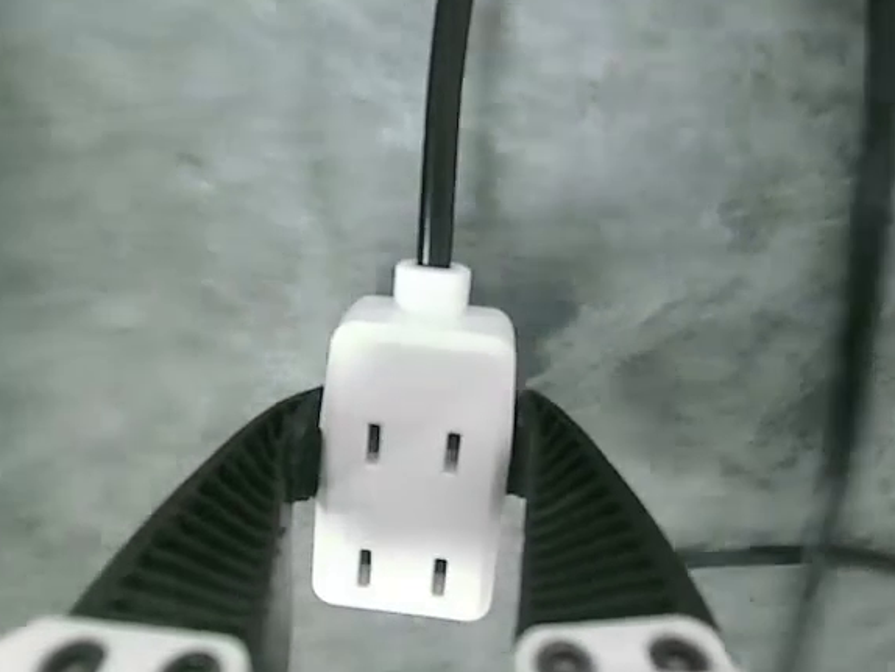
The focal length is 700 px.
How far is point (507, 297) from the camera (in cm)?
13.2
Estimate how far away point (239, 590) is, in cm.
8.3
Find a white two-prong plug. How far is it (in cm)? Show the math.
Location: (420, 376)
Endpoints: (393, 612), (436, 269)
Size in pixels = sqrt((436 - 393)^2 + (612 - 269)^2) = 346 px
Real size ≈ 5.7 cm
Distance = focal length * real size / size in pixels = 700 * 5.7 / 346 = 11.5 cm
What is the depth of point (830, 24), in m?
0.12
